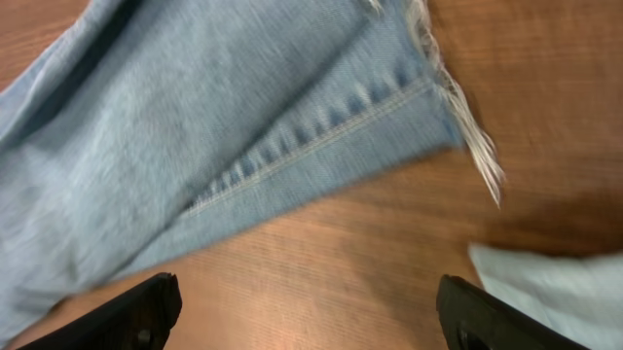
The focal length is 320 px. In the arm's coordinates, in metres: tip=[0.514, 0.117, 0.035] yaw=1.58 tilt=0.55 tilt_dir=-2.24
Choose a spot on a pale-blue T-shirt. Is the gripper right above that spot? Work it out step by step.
Pale-blue T-shirt: pixel (555, 277)
Where the gripper would land: (353, 247)
Error right in the picture ≈ 0.069 m
Error up in the picture ≈ 0.001 m
Picture right, in the arm's axes = (cos(yaw), sin(yaw)) = (cos(1.58), sin(1.58)) = (-0.009, 1.000)
Picture up, in the arm's axes = (-sin(yaw), cos(yaw)) = (-1.000, -0.009)
Move = error right · picture right + error up · picture up = 0.069 · (-0.009, 1.000) + 0.001 · (-1.000, -0.009) = (-0.002, 0.069) m
Goal = tip + move = (0.514, 0.117) + (-0.002, 0.069) = (0.512, 0.186) m
Distance to move = √((-0.002)² + 0.069²) = 0.069 m
Lined up (within 0.02 m)? 0.069 ≥ 0.02, so no
